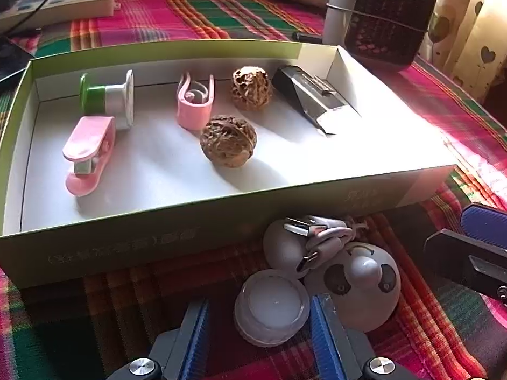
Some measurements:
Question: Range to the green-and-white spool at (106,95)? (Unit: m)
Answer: 0.164 m.

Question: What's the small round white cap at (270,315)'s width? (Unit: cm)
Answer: 2.8 cm.

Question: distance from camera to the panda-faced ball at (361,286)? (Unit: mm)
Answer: 131 mm.

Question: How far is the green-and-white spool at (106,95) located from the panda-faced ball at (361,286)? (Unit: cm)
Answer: 16.5 cm.

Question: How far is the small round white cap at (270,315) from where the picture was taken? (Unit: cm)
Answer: 11.7 cm.

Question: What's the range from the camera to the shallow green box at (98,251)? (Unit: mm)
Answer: 114 mm.

